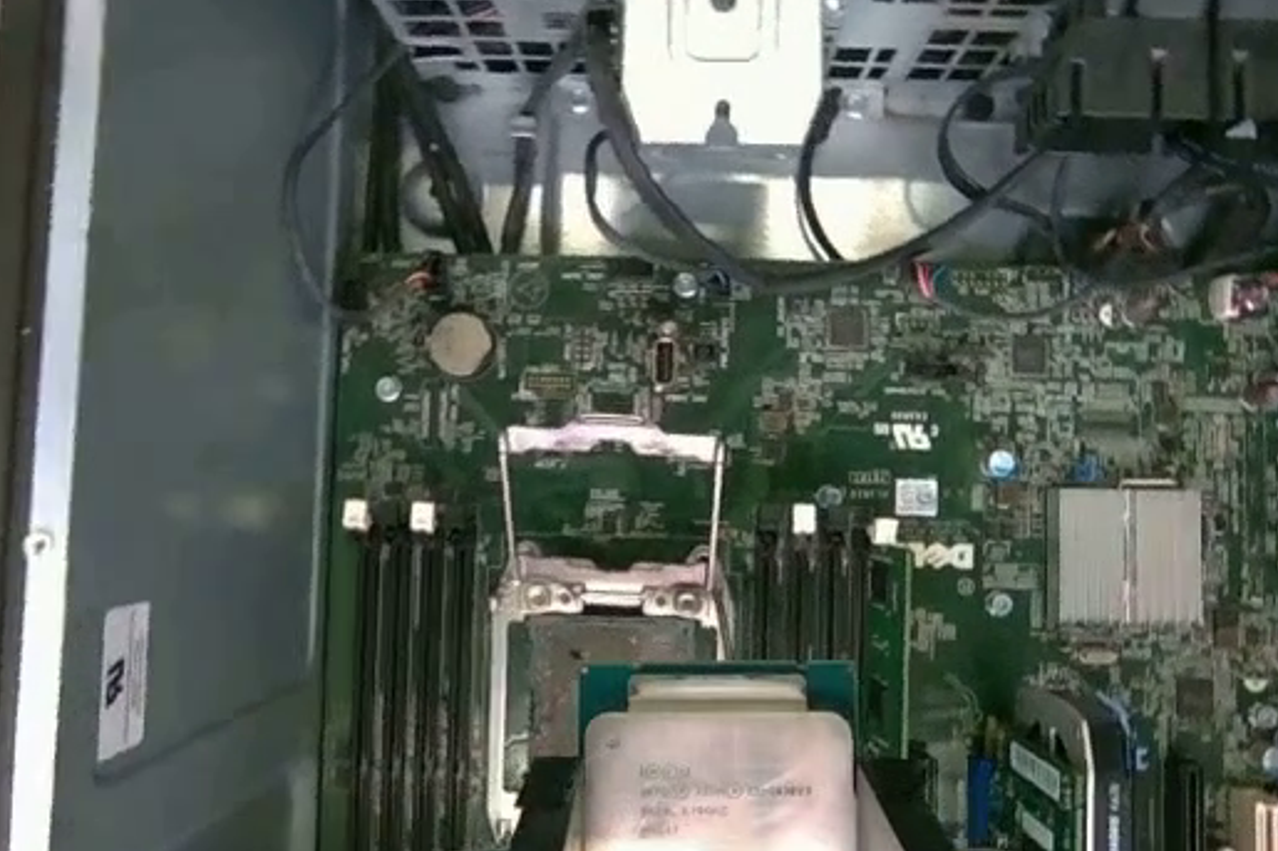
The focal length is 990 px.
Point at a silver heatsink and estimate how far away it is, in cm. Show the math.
Location: (1122, 554)
Edges: (1050, 555), (1202, 555)
Size in pixels = 1202 - 1050 = 152 px
True size ≈ 4.7 cm
Distance from the camera = focal length × true size / size in pixels = 990 × 4.7 / 152 = 30.6 cm
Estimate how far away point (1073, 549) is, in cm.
30.0
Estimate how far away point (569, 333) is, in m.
0.32
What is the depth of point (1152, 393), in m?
0.31
